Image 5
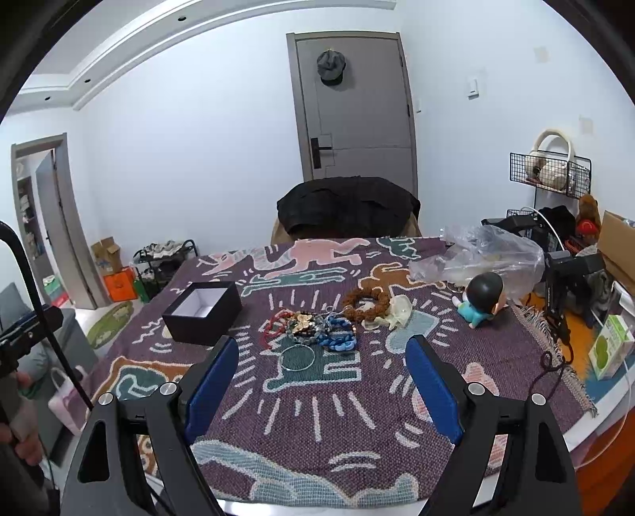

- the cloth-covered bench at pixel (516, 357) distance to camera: 25.1 centimetres
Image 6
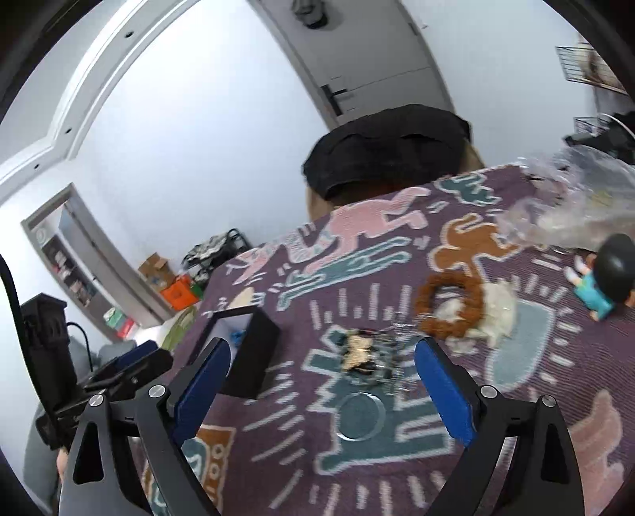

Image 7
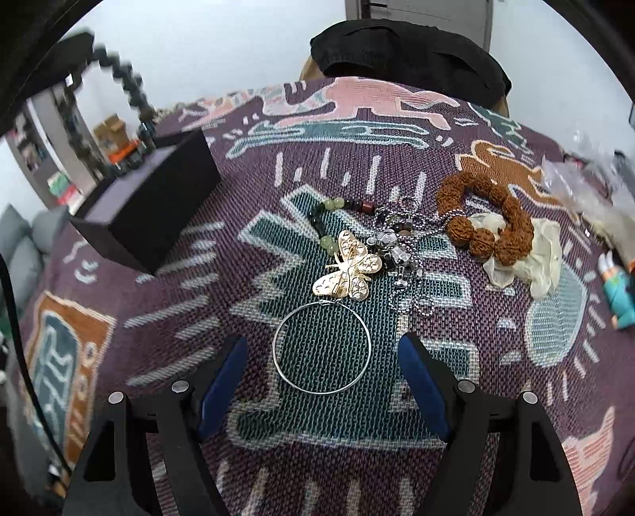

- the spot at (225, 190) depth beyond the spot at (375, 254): 6.0 centimetres
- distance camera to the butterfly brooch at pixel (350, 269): 13.7 centimetres
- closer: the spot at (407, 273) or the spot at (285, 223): the spot at (407, 273)
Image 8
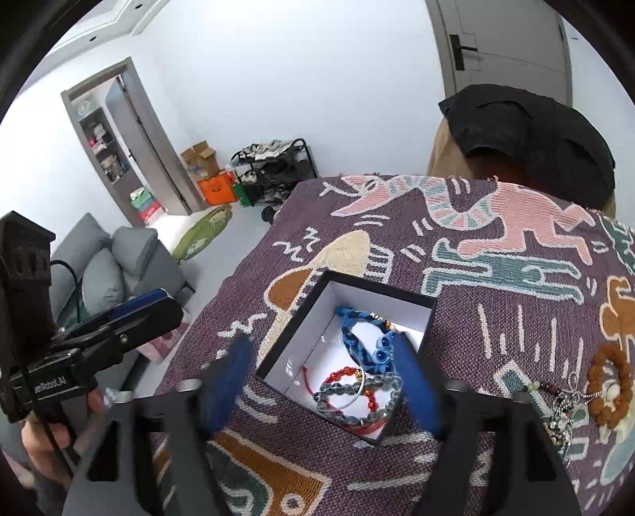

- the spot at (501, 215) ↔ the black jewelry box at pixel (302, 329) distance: 31.6 centimetres
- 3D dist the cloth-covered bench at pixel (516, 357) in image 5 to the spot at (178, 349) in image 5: 53.6 centimetres
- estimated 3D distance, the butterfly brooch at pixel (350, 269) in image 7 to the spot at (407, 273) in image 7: 3.4 centimetres
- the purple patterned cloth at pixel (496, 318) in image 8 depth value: 19.9 centimetres
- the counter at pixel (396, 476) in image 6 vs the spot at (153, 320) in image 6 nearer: the counter at pixel (396, 476) in image 6
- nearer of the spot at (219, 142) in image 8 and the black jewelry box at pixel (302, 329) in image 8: the black jewelry box at pixel (302, 329) in image 8
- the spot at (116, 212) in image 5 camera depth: 177.0 centimetres
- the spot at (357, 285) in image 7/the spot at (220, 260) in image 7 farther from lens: the spot at (220, 260) in image 7
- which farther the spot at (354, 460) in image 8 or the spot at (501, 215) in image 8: the spot at (501, 215) in image 8
